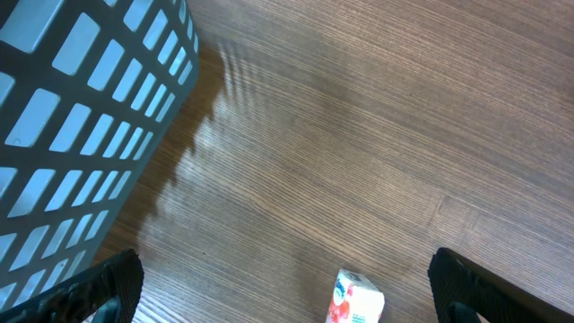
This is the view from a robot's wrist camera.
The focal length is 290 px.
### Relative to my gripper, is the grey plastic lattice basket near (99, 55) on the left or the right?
left

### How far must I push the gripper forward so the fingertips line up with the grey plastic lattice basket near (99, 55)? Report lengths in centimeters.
7.7

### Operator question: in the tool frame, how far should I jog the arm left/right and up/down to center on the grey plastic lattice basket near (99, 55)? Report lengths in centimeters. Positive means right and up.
-9.0, 5.7

